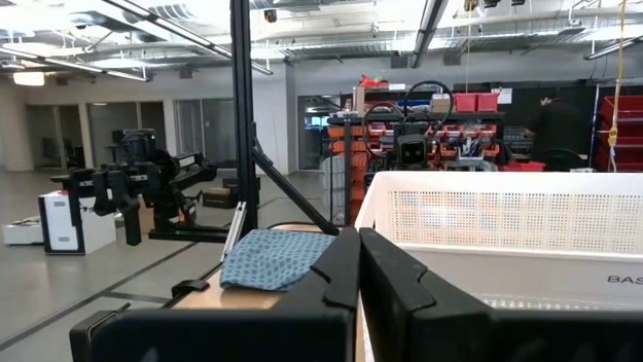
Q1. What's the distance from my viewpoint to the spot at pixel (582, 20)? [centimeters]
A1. 355.7

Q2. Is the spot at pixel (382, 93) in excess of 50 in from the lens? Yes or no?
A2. yes

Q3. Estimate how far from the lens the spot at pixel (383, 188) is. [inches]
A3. 16.2

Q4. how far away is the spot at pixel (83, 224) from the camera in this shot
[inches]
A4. 99.1

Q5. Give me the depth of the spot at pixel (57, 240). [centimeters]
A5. 258.9

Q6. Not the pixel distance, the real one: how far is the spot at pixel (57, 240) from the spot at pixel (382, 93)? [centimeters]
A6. 287.3

